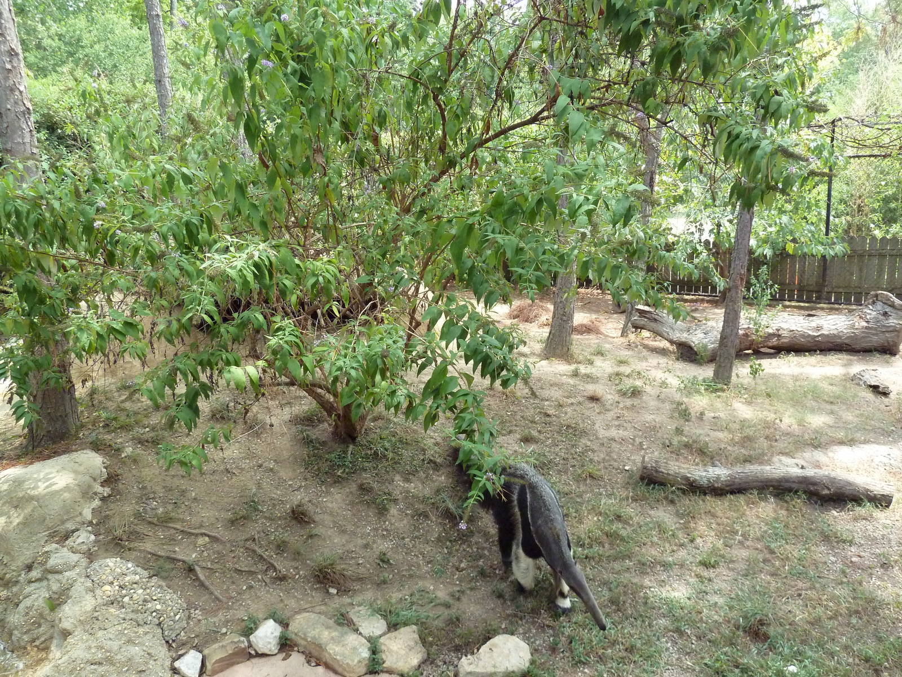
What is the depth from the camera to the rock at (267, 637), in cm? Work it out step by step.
Opposite edges: (269, 618), (269, 655)
Real span parallel to the image plane ≈ 15.5 cm
Apparent span = 655 - 618 = 37 px
Focal length ≈ 650 px
Distance from the camera = focal length × real span / apparent span = 650 × 15.5 / 37 = 272.3 cm
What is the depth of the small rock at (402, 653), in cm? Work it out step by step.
Opposite edges: (382, 667), (426, 650)
Real span parallel to the image plane ≈ 19.1 cm
Apparent span = √((426 - 382)² + (667 - 650)²) = 47 px
Distance from the camera = focal length × real span / apparent span = 650 × 19.1 / 47 = 264.1 cm
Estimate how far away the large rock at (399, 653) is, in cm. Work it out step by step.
Opposite edges: (382, 668), (426, 651)
Real span parallel to the image plane ≈ 19.1 cm
Apparent span = √((426 - 382)² + (668 - 651)²) = 47 px
Distance from the camera = focal length × real span / apparent span = 650 × 19.1 / 47 = 264.1 cm
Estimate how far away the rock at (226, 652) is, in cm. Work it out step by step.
Opposite edges: (203, 663), (248, 643)
Real span parallel to the image plane ≈ 19.9 cm
Apparent span = √((248 - 203)² + (663 - 643)²) = 49 px
Distance from the camera = focal length × real span / apparent span = 650 × 19.9 / 49 = 264.0 cm
